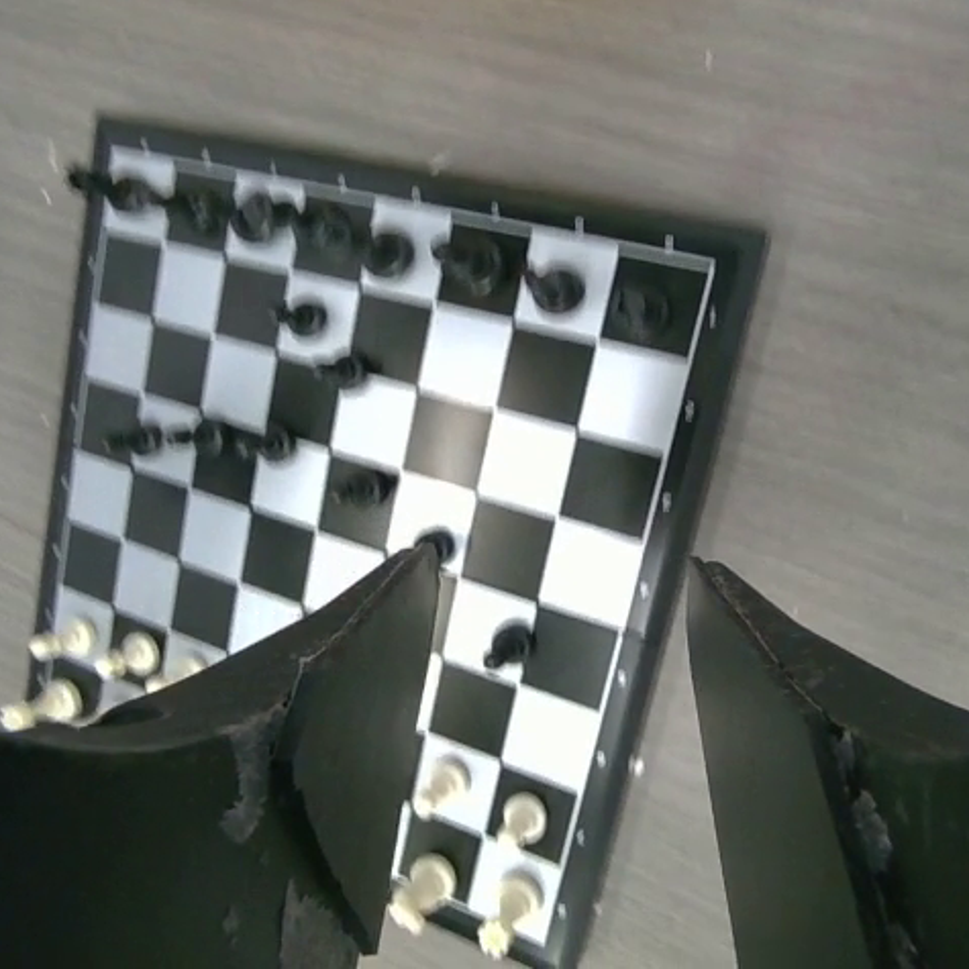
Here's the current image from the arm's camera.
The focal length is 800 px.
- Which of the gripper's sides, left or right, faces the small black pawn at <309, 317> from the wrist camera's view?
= left
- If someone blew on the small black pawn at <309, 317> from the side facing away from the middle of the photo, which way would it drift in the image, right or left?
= right
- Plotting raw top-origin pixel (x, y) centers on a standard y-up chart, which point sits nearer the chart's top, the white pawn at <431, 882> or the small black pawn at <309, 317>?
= the white pawn
